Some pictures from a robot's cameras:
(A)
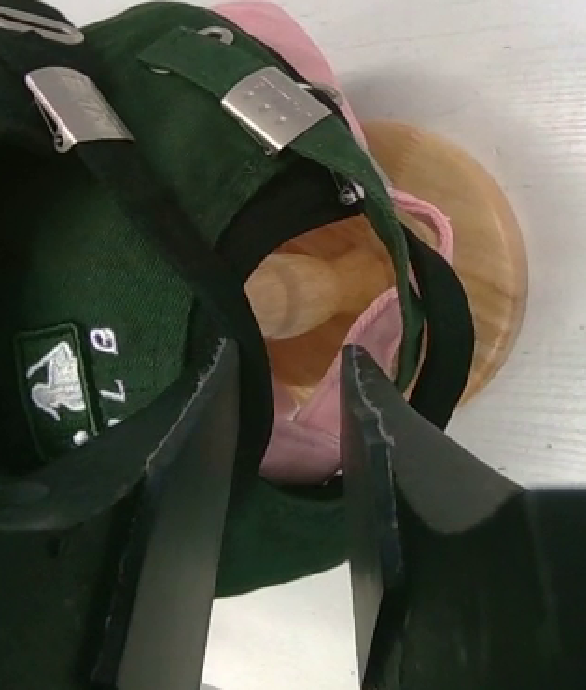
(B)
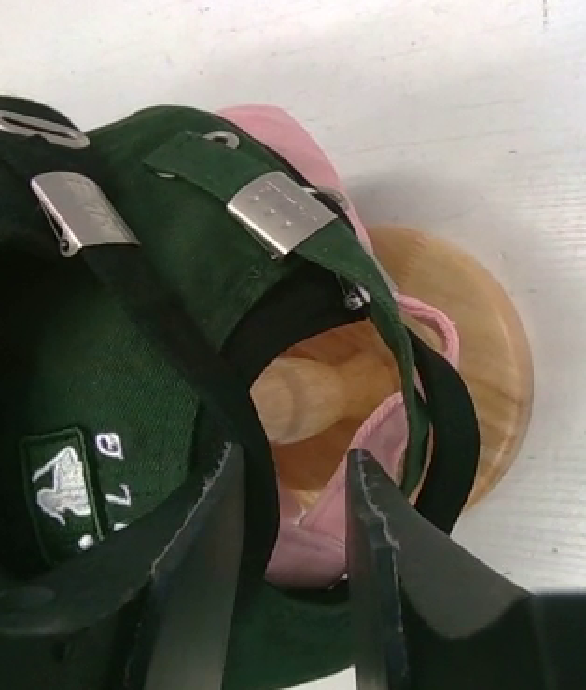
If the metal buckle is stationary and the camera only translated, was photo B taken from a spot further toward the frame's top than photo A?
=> yes
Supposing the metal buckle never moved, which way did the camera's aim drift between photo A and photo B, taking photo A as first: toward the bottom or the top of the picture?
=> the top
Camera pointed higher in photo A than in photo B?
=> no
